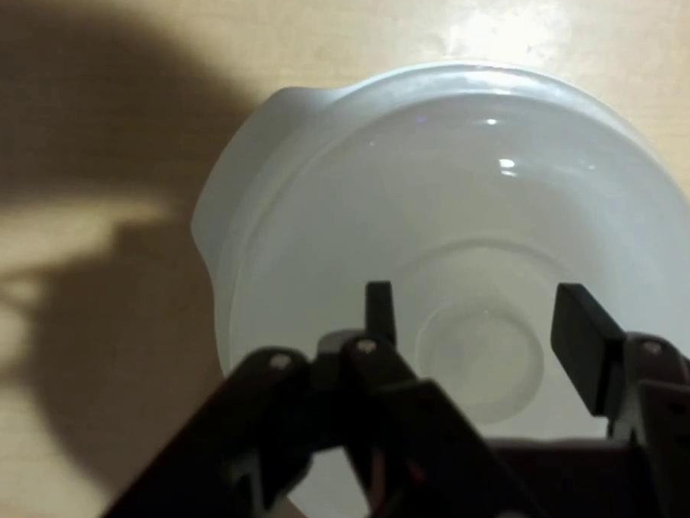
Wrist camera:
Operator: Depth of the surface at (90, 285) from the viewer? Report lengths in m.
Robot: It's roughly 0.326 m from the lens.
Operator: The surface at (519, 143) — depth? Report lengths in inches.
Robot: 7.4 in.
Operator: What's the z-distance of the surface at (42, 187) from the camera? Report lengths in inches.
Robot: Approximately 12.4 in.
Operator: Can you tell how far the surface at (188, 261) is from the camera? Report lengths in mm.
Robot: Approximately 322 mm.
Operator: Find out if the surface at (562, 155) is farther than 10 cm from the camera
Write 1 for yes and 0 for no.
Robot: 1
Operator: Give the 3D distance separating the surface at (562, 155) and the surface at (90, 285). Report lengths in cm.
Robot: I get 26.5 cm.
